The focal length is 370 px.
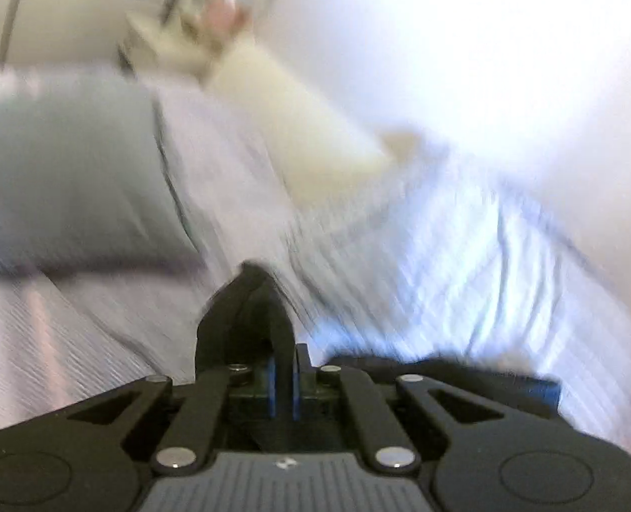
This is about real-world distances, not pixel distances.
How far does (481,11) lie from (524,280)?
66.2cm

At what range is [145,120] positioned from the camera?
568mm

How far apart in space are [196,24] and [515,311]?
1.589 metres

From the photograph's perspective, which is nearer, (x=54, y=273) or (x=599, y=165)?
(x=54, y=273)

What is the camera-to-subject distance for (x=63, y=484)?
4.4cm

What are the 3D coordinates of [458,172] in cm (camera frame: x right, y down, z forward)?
(26.2, -15.1, 63.7)

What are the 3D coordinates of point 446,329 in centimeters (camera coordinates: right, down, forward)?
(19.6, 10.7, 52.9)

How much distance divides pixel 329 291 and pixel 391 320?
101 millimetres

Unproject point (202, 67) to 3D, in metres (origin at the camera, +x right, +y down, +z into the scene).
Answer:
(-0.373, -0.646, 1.122)

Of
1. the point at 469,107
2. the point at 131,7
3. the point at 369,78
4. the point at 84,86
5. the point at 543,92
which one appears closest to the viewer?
the point at 84,86

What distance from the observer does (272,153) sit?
84.3 centimetres

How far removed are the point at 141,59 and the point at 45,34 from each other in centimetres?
55.2

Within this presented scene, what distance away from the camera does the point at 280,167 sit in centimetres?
82.1

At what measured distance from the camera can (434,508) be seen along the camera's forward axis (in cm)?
4.9

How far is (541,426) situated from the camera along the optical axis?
6.5 centimetres

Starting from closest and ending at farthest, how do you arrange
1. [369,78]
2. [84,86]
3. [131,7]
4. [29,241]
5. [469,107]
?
[29,241] → [84,86] → [469,107] → [369,78] → [131,7]

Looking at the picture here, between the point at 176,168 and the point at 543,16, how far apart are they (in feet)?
2.885

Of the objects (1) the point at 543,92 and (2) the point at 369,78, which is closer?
(1) the point at 543,92

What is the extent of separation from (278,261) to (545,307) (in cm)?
43.5

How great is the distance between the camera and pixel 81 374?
348mm

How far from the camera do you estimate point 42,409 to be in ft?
0.969

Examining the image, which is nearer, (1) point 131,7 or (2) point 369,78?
(2) point 369,78

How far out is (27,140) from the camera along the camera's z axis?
1.325 feet
